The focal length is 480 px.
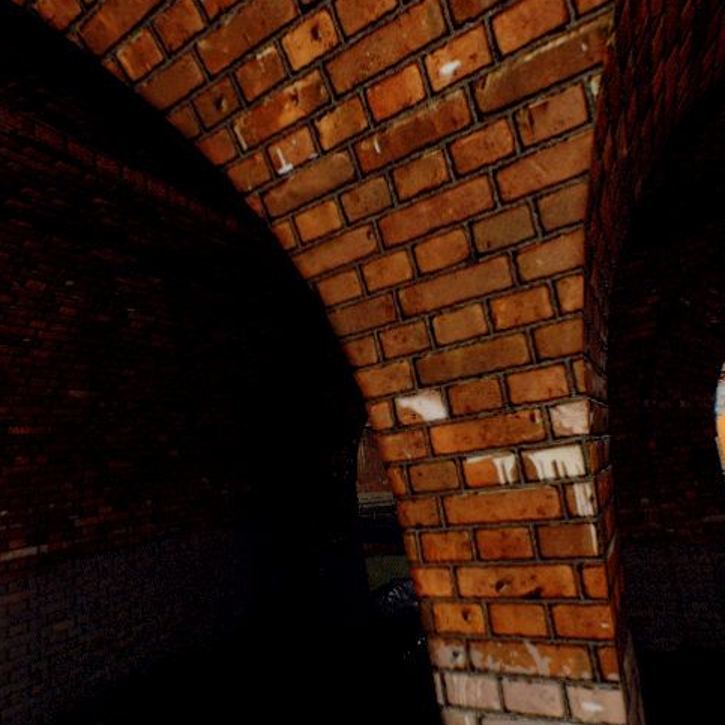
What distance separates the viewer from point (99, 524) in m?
5.02

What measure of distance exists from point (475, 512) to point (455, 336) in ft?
1.48

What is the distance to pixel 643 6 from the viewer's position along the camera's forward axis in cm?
111

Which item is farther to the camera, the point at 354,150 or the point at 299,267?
the point at 299,267

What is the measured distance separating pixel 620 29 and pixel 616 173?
39cm

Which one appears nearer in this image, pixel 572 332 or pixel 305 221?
pixel 572 332

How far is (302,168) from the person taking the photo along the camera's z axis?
1.33m

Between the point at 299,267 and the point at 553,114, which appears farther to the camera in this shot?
the point at 299,267

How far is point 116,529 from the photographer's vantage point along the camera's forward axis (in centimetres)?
515

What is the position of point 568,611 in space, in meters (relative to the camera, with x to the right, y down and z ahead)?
(0.48, 0.58, 1.06)

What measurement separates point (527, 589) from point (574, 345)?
0.60 m

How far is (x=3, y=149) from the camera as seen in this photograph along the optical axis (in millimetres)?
2747

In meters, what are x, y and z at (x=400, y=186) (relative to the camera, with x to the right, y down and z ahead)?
(0.10, -0.43, 1.23)

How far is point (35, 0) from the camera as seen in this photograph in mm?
1412

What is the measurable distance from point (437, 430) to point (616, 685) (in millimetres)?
705

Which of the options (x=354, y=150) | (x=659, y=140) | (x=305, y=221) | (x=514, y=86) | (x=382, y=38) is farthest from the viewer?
(x=659, y=140)

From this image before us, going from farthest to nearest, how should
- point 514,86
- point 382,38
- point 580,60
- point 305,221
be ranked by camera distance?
point 305,221, point 382,38, point 514,86, point 580,60

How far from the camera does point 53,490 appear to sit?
472 centimetres

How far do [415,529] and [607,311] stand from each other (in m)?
0.95

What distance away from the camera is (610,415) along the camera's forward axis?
17.5 feet

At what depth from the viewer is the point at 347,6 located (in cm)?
114

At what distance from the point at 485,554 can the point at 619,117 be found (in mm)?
1141

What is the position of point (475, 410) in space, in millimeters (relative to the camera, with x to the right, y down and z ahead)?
(289, 124, 1195)
